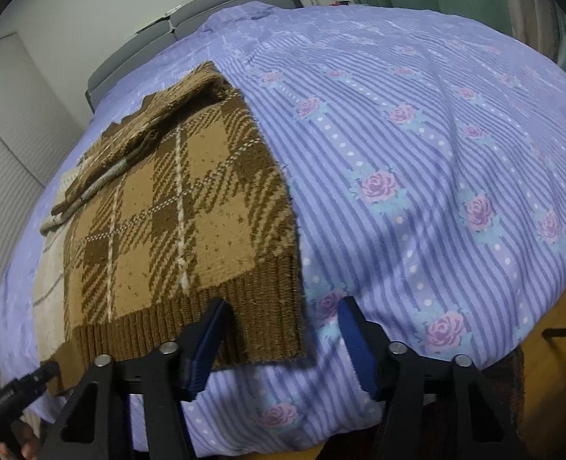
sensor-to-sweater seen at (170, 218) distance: 14.8 cm
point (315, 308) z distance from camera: 9.8 cm
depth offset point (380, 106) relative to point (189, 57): -37.4 cm
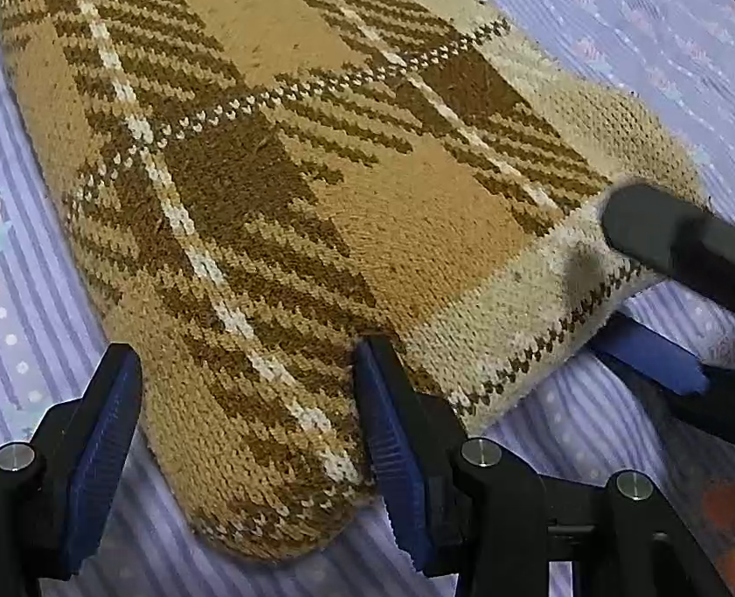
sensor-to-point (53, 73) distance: 12.6 cm
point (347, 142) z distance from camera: 13.2 cm
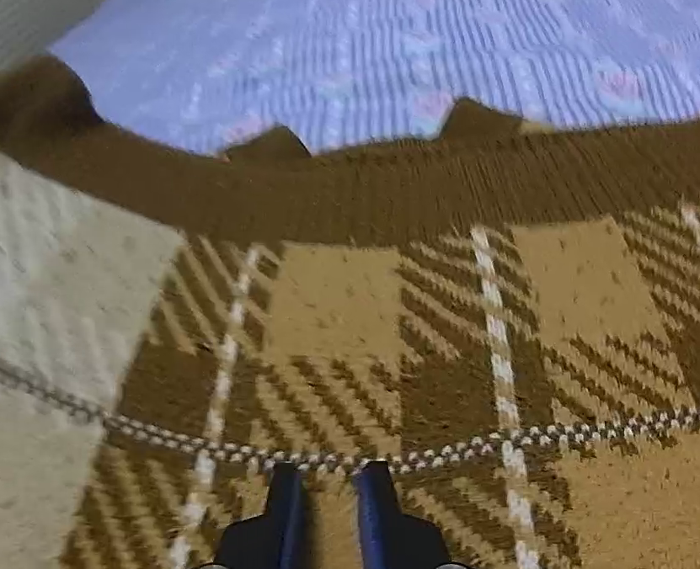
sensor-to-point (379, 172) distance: 21.1 cm
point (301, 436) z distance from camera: 12.8 cm
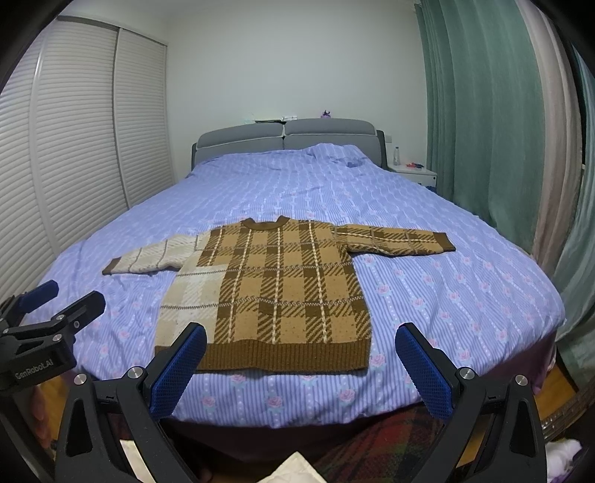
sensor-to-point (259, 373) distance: 29.5 cm
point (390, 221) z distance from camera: 62.1 cm
